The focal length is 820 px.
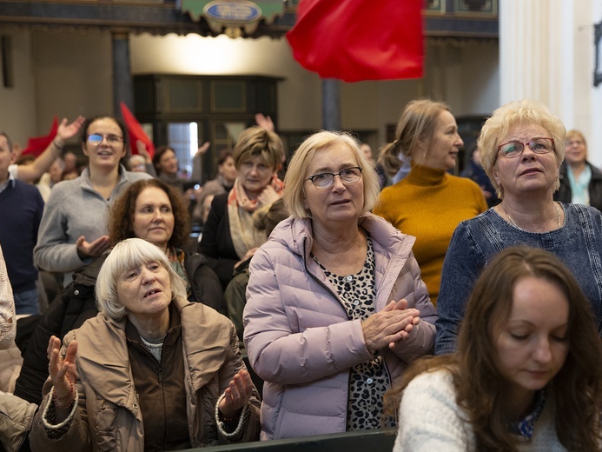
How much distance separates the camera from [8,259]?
4.81 meters

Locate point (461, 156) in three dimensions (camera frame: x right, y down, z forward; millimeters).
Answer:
(3334, -1433, 17017)

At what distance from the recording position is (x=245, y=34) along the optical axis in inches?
560

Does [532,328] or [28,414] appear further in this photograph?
[28,414]

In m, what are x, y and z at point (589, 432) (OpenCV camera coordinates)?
(0.65, 0.47, 1.86)

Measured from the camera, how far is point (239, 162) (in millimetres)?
4615

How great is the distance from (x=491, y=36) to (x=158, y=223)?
513 inches

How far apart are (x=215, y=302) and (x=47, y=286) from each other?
115 inches

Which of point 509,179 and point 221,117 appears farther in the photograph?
point 221,117

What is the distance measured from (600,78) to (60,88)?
10303 millimetres

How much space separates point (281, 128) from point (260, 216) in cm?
1455

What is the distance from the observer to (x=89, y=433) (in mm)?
2763

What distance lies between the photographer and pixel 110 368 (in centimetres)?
280

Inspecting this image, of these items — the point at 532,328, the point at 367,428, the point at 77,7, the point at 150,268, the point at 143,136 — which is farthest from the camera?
the point at 77,7

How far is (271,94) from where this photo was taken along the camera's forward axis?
17.9 m

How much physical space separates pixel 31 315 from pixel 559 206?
2.84 meters

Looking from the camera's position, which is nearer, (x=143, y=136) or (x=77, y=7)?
(x=143, y=136)

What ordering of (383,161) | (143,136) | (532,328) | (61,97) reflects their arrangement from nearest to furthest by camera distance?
(532,328) → (383,161) → (143,136) → (61,97)

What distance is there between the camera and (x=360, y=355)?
2.48 metres

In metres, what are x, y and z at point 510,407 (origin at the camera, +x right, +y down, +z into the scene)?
(0.47, 0.41, 1.85)

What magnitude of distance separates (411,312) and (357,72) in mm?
2034

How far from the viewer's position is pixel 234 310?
12.5 feet

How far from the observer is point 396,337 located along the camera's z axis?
2.47 meters
